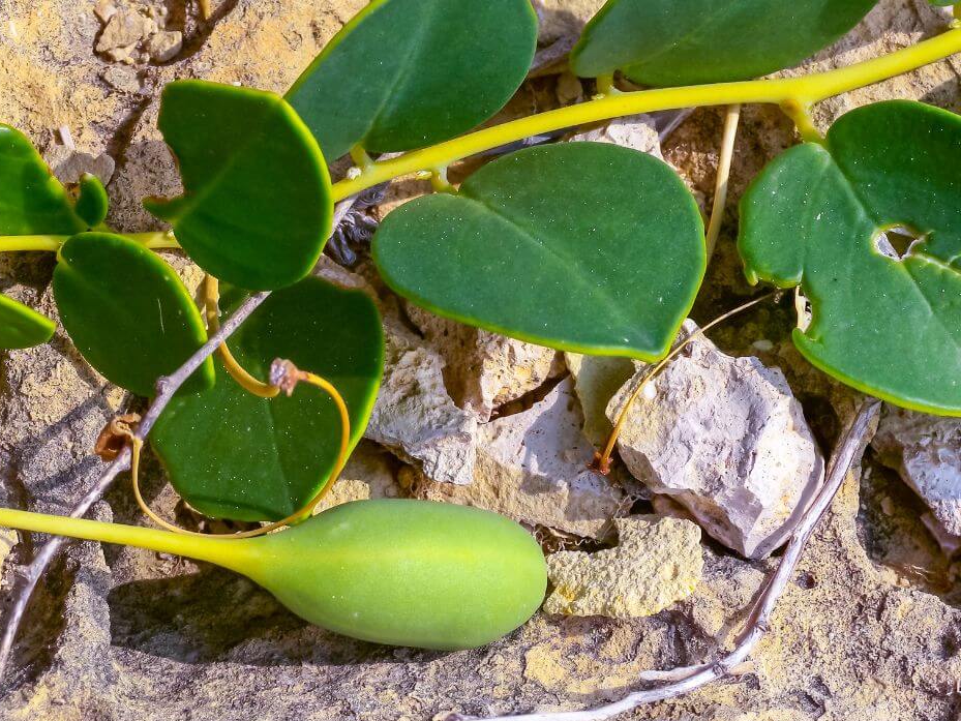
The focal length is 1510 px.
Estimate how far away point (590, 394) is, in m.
0.211
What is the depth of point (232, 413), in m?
0.197
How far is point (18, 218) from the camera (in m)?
0.201
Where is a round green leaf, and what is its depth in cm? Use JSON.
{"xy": [556, 249], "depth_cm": 18.4}
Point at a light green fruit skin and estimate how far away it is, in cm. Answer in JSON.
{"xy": [404, 572], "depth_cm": 18.1}
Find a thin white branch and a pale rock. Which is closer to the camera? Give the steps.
Thin white branch: pixel (81, 511), depth ≈ 18.1 cm
Pale rock: pixel (724, 446), depth ≈ 20.2 cm
Compare the depths: 18.1 < 20.2
Closer to the camera: thin white branch
